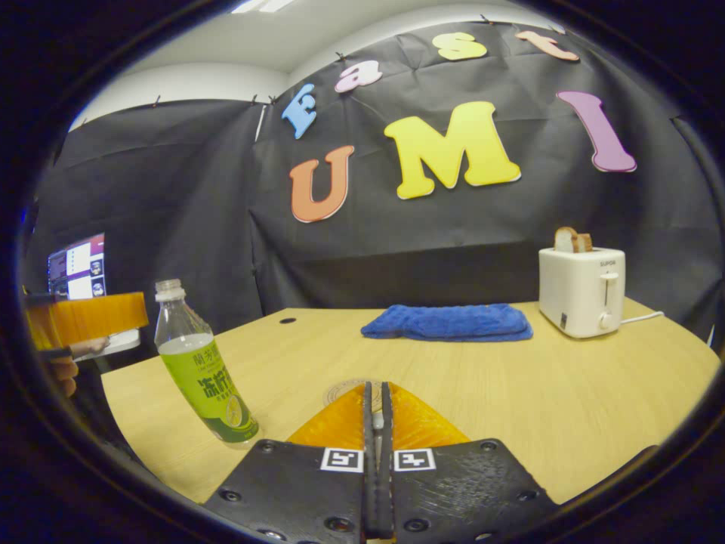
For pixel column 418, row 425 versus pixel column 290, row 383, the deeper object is pixel column 290, row 383.
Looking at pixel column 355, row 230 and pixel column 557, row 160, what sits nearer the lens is pixel column 557, row 160.
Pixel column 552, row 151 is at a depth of 38.2 centimeters.
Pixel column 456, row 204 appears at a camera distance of 56.8 centimeters.
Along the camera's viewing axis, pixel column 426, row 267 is 63.4 centimeters out.
